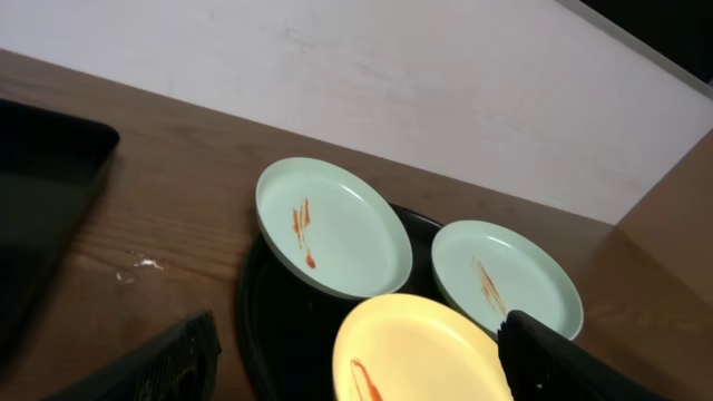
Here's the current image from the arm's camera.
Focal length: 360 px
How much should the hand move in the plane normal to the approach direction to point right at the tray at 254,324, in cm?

Left by 7.8 cm / down by 12.9 cm.

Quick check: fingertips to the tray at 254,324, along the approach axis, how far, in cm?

About 13.0 cm.

